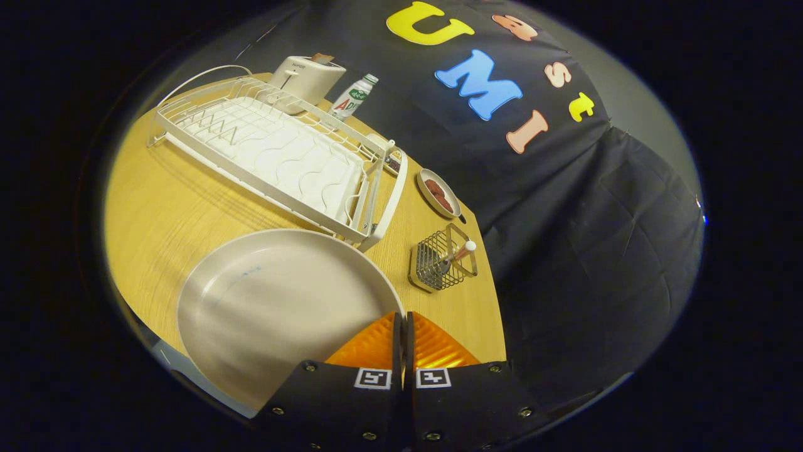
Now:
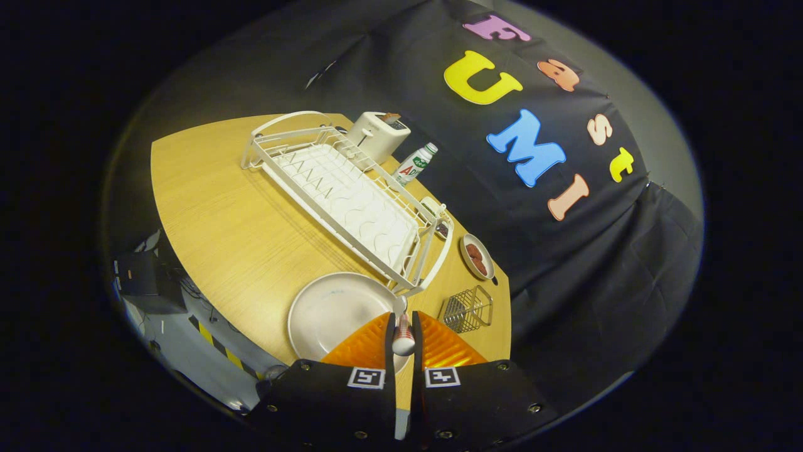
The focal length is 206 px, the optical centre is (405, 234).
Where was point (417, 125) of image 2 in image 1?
[355, 68]
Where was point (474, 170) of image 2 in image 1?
[422, 104]
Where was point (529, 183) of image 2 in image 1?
[485, 117]
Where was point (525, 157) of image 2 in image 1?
[478, 92]
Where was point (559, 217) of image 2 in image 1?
[520, 150]
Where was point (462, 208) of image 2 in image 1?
[413, 144]
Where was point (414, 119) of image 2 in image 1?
[353, 63]
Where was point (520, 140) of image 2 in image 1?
[472, 76]
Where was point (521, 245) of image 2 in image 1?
[483, 181]
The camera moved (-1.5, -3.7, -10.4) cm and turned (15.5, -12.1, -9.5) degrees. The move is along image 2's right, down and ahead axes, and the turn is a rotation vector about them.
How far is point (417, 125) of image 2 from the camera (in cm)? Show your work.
In image 1: (355, 68)
Lens distortion: too large to triangulate
Depth by eye: about 80.1 cm
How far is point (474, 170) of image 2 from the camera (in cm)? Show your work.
In image 1: (422, 104)
Lens distortion: too large to triangulate
Depth by eye: about 87.6 cm
